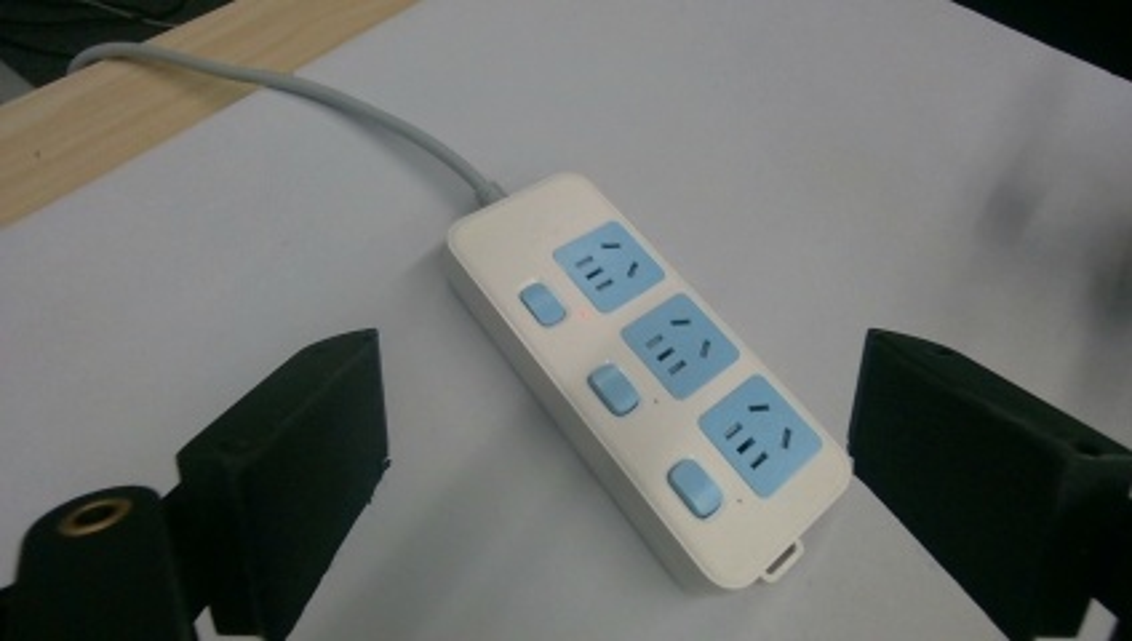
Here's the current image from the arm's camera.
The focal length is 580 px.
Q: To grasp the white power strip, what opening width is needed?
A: 7.4 centimetres.
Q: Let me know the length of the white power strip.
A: 17.6 centimetres.
